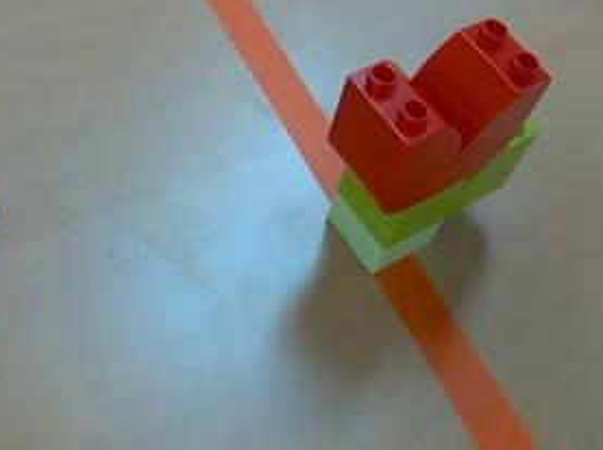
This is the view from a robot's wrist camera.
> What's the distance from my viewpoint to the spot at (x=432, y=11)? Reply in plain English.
Around 41.4 cm.
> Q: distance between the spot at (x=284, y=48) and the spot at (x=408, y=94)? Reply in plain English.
It's about 13.2 cm.
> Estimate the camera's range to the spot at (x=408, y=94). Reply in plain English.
I'd estimate 26.9 cm.
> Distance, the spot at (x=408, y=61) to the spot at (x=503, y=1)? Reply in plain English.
Just about 7.0 cm.
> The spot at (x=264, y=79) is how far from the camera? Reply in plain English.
37.8 cm.
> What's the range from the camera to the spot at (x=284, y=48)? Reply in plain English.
38.8 cm, roughly.
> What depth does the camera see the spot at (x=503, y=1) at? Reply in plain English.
The spot at (x=503, y=1) sits about 42.6 cm away.
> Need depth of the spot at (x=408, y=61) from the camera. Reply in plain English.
Somewhere near 39.6 cm.
